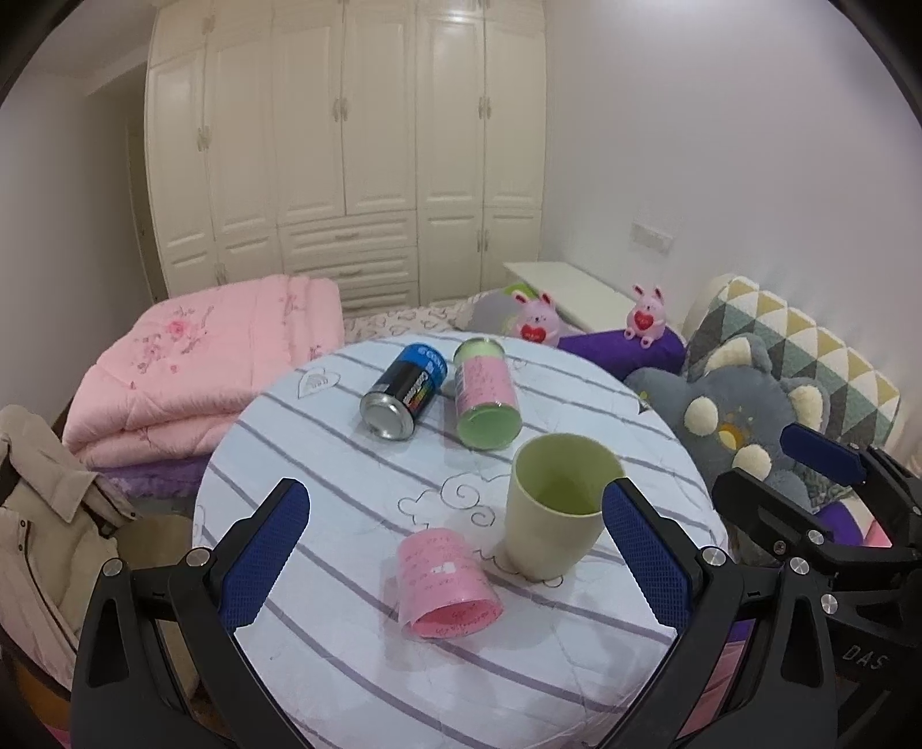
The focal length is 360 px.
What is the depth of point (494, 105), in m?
1.549
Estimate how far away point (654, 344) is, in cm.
84.1
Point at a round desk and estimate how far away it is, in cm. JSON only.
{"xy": [577, 663], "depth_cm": 17.7}
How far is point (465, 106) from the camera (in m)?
1.523
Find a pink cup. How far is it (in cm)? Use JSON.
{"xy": [444, 582], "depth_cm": 18.9}
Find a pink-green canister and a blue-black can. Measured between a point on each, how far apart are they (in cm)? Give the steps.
Pink-green canister: at (487, 398), depth ≈ 34.0 cm
Blue-black can: at (407, 392), depth ≈ 36.1 cm
Gap in the image plane ≈ 8.0 cm
Depth gap = 36.1 - 34.0 = 2.1 cm
Total distance = sqrt(gap in the image plane^2 + depth gap^2) = sqrt(8.0^2 + 2.1^2) = 8.3 cm
